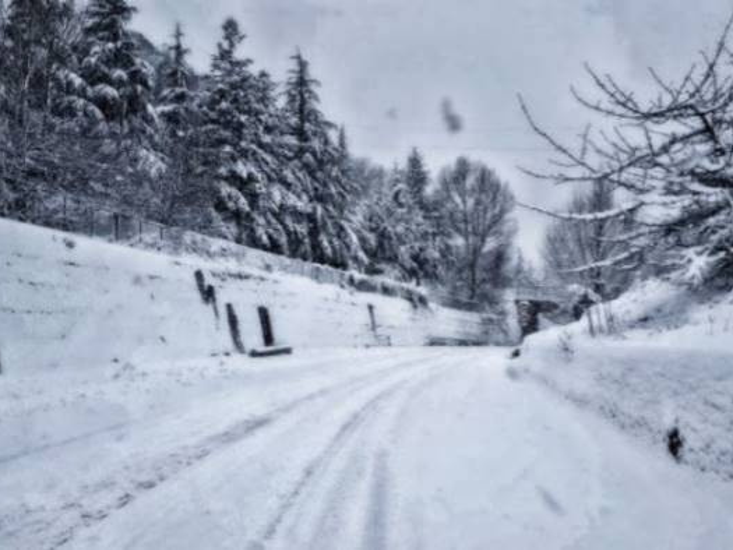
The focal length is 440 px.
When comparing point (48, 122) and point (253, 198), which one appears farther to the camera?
point (253, 198)

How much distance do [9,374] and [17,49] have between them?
8.51 meters

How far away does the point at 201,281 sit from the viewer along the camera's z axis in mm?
10836

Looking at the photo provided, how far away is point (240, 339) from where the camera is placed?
1139cm

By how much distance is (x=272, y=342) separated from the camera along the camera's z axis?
12.7 meters

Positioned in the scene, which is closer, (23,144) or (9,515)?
(9,515)

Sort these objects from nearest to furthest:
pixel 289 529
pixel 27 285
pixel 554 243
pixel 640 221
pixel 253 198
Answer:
pixel 289 529, pixel 640 221, pixel 27 285, pixel 253 198, pixel 554 243

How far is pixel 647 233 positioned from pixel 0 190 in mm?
10470

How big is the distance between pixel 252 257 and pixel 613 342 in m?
11.3

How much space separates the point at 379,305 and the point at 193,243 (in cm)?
994

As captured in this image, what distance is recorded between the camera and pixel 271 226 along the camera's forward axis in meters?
20.6

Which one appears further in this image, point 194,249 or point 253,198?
point 253,198

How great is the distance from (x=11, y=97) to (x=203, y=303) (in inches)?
250

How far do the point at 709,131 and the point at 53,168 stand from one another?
43.1 ft

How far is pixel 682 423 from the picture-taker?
3.35m

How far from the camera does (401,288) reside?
23.7m

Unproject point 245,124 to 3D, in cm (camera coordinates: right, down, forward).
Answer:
(-542, -677, 2039)

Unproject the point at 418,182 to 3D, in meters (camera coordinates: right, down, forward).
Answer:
(4.26, -7.55, 35.75)

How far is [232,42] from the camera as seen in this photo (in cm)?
2121

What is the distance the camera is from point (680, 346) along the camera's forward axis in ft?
12.0

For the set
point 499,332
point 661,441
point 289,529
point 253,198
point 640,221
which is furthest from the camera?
point 499,332

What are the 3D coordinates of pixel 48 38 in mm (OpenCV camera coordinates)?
(-7377, -5515, 10871)

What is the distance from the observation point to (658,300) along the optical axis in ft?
20.3
